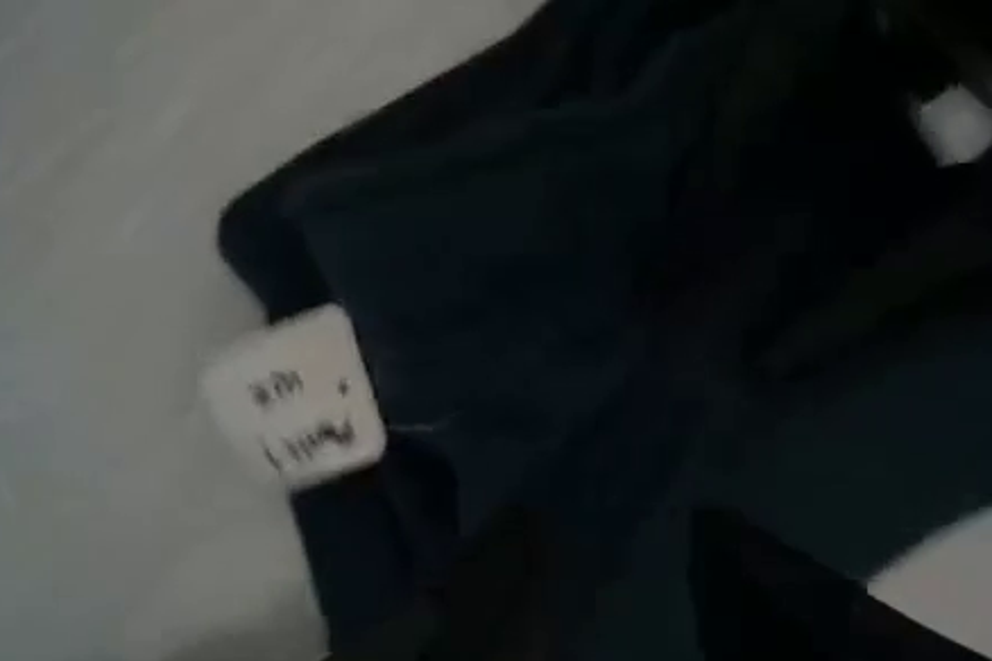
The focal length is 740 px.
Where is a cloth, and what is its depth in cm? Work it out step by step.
Position in the image: (567, 225)
Endpoints: (314, 567), (942, 184)
Apparent span = sqrt((942 - 314)^2 + (567 - 184)^2) = 736 px
Actual span: about 20.1 cm
Distance from the camera = focal length * actual span / apparent span = 740 * 20.1 / 736 = 20.2 cm
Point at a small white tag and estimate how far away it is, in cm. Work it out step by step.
Position in the image: (284, 385)
Endpoints: (268, 331), (321, 480)
Apparent span = sqrt((321 - 268)^2 + (480 - 331)^2) = 158 px
Actual span: about 4.1 cm
Distance from the camera = focal length * actual span / apparent span = 740 * 4.1 / 158 = 19.2 cm
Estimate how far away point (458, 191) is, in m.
0.195
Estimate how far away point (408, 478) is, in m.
0.197
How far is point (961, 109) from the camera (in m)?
0.199
